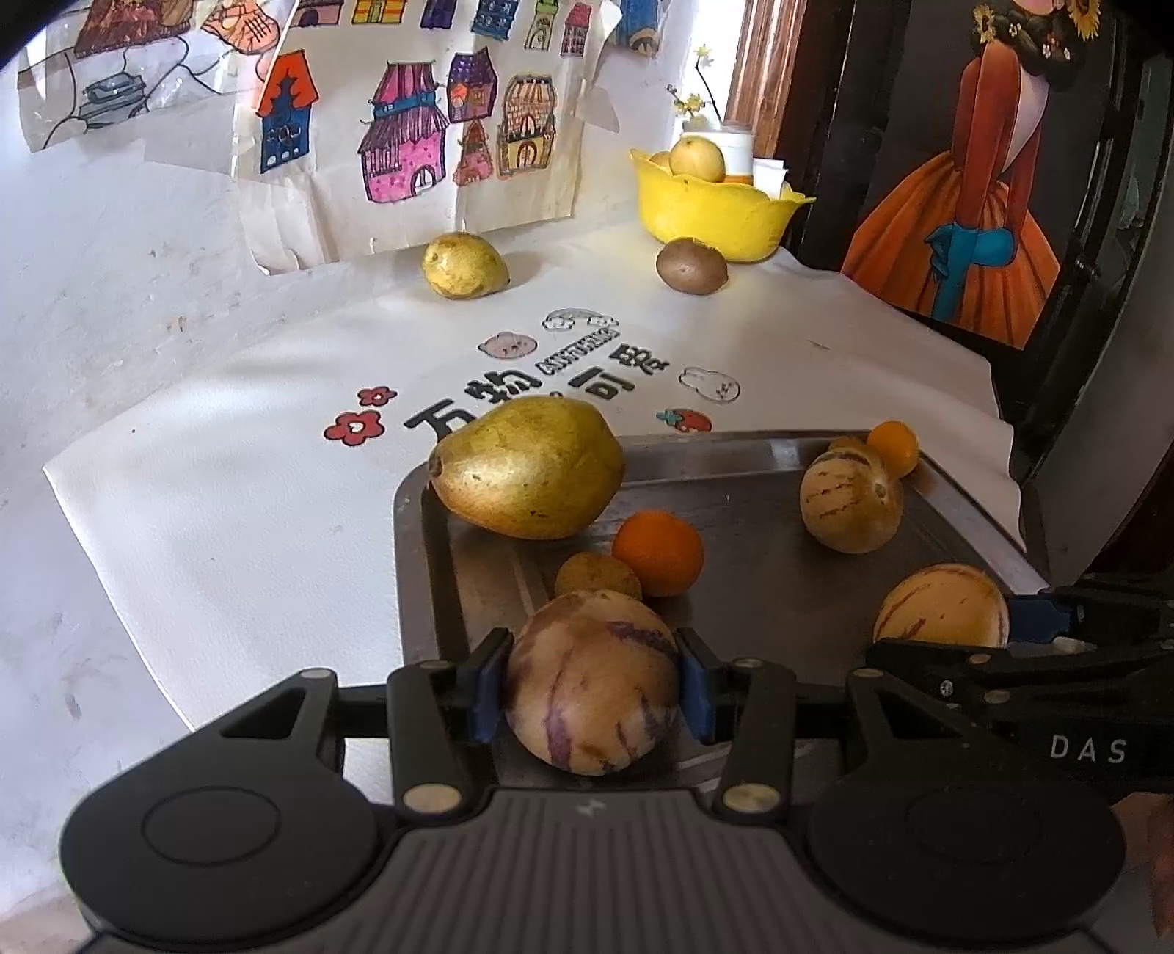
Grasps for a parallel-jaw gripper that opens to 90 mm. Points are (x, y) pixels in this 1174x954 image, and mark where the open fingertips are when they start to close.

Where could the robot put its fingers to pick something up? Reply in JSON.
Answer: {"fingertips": [[784, 483], [903, 536]]}

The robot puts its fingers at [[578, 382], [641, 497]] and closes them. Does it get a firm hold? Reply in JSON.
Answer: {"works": false, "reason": "slips"}

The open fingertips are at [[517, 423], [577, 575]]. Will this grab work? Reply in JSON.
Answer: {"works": true}

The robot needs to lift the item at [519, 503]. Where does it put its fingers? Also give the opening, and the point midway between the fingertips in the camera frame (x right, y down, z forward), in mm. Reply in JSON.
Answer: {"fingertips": [[415, 473], [639, 498]], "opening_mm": 87, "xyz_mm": [-25, -9, 206]}

